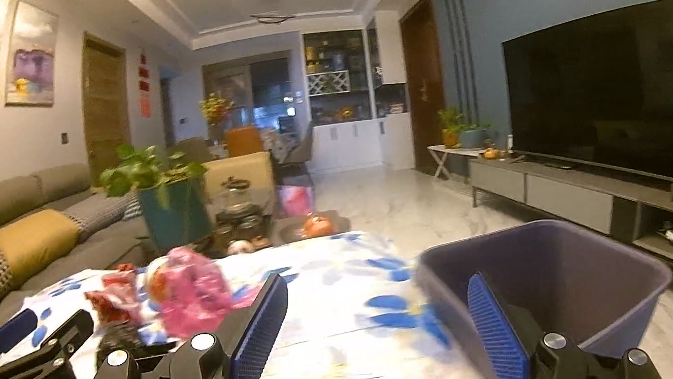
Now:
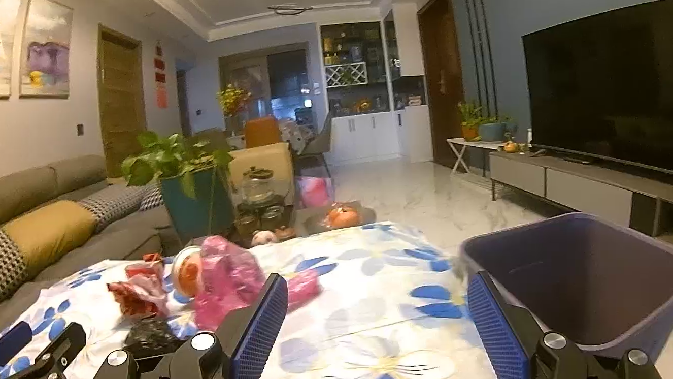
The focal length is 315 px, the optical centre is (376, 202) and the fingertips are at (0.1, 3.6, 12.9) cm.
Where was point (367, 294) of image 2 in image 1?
[324, 304]
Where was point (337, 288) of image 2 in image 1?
[296, 298]
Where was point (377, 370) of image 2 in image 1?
[325, 377]
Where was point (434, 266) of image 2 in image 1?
[394, 276]
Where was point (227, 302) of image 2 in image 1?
[190, 310]
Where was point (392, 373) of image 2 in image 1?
out of view
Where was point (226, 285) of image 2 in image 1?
[190, 294]
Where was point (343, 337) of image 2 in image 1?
[296, 345]
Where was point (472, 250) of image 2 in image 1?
[432, 259]
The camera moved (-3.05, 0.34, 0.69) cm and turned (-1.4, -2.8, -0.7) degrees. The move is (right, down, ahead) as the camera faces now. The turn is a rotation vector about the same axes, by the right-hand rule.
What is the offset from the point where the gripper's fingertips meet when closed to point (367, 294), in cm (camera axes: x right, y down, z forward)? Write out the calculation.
Same point in image 1: (324, 304)
Lens distortion: too large to triangulate
Estimated depth ≈ 30.6 cm
Right of the camera ≈ -0.9 cm
Down from the camera ≈ 9.2 cm
Offset = (right, down, depth) - fingertips = (-0.9, 9.2, 30.6) - (0.1, 3.6, 12.9) = (-1.0, 5.6, 17.7) cm
If I closed now, would that point be between the fingertips? no
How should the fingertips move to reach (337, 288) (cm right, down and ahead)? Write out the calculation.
Same point in image 1: (296, 298)
Lens distortion: too large to triangulate
Estimated depth ≈ 32.0 cm
Right of the camera ≈ -4.1 cm
Down from the camera ≈ 9.0 cm
Offset = (right, down, depth) - fingertips = (-4.1, 9.0, 32.0) - (0.1, 3.6, 12.9) = (-4.2, 5.4, 19.1) cm
If I closed now, would that point be between the fingertips? no
